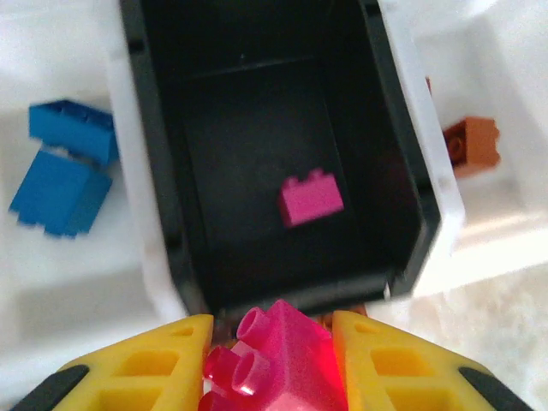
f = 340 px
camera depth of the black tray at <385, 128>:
162 mm
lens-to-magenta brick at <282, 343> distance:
73 mm
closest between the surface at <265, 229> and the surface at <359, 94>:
The surface at <359, 94>
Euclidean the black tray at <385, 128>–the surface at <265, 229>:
96 mm
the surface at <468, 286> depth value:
228 mm
